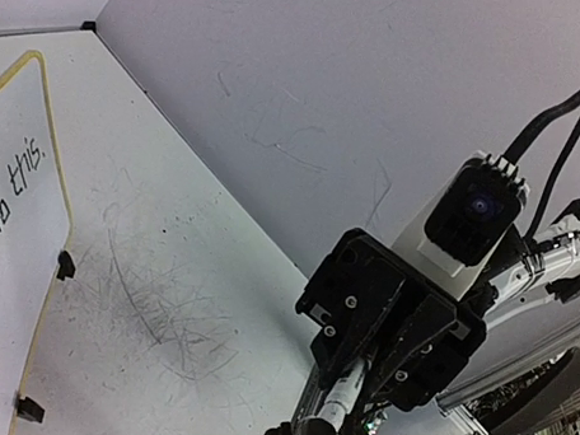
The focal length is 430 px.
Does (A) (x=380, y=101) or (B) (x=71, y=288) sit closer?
(B) (x=71, y=288)

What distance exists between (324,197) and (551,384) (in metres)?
0.878

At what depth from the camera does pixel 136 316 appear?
46.0 cm

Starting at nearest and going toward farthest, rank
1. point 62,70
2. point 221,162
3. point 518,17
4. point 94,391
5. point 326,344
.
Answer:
point 326,344, point 94,391, point 518,17, point 62,70, point 221,162

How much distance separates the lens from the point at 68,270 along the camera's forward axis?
0.406m

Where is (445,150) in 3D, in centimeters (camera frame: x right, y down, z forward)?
(24.1, -10.4, 63.6)

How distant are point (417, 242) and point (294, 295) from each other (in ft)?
1.627

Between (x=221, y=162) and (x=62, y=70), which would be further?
(x=221, y=162)

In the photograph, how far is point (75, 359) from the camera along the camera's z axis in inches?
14.72

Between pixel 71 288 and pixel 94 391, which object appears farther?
pixel 71 288

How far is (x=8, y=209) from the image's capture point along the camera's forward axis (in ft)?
0.905

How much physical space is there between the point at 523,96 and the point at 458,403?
1.973 ft

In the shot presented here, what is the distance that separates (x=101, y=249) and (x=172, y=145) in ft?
0.901

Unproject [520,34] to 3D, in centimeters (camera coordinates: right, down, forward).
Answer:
(33.7, -27.3, 53.9)

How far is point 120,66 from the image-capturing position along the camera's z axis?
0.714 m

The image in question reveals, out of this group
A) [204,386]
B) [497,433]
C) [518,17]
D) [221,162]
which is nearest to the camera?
[204,386]

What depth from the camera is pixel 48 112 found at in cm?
32.8

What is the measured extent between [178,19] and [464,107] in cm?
50.7

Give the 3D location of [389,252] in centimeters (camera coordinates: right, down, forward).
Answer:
(5.5, 1.9, 23.4)

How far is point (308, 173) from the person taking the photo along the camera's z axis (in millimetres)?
722

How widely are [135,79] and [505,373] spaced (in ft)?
2.932

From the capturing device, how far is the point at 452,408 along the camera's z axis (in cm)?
78.7

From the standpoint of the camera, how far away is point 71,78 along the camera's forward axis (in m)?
0.603
